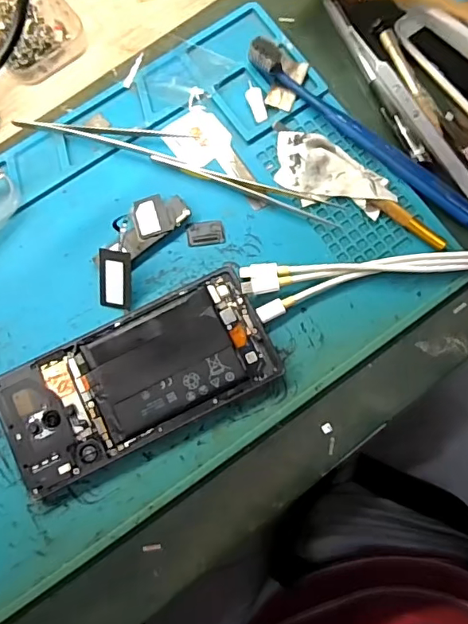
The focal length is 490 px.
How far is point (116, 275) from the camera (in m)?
0.30
